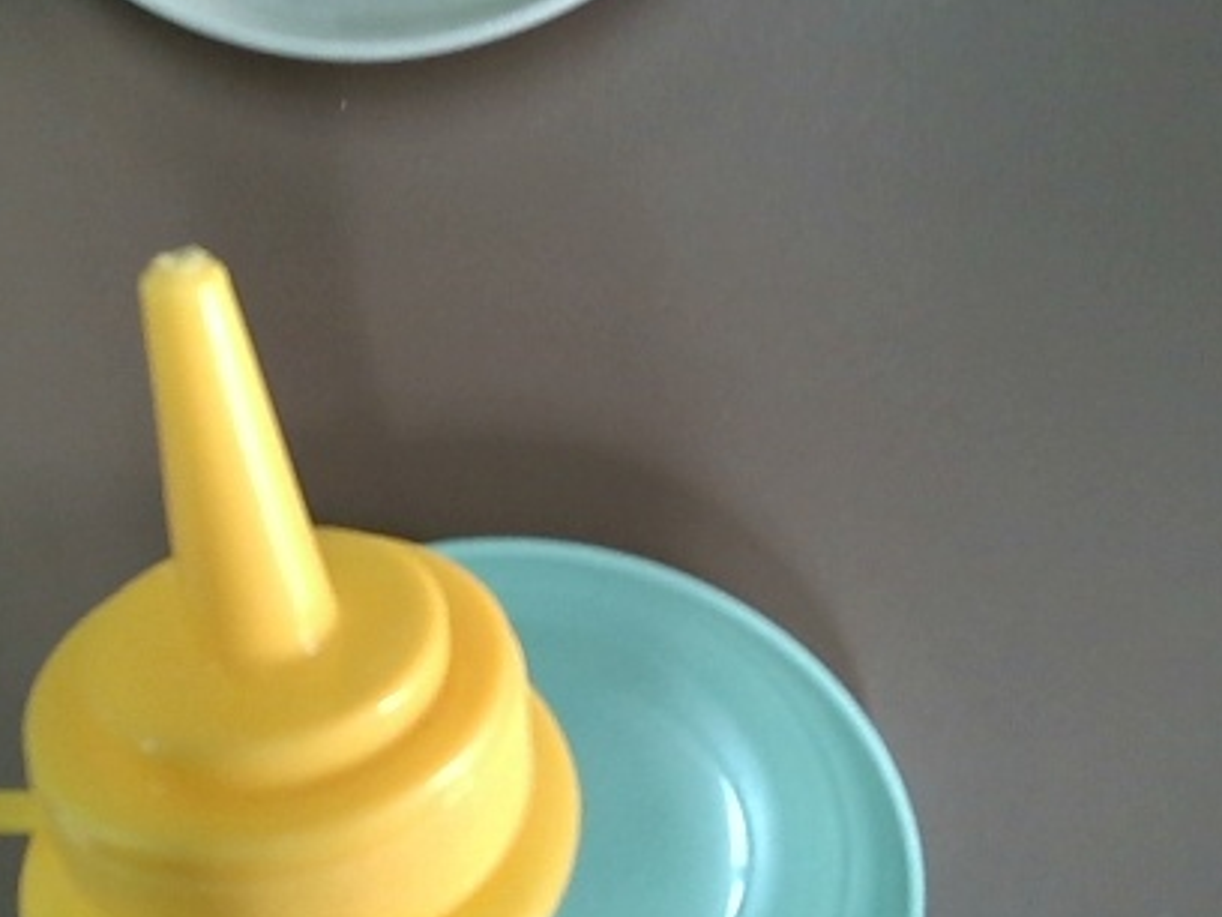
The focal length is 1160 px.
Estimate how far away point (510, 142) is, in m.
0.259
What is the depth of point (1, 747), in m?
0.330
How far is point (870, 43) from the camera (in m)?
0.243
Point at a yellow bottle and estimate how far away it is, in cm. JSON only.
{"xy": [298, 873], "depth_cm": 7.8}
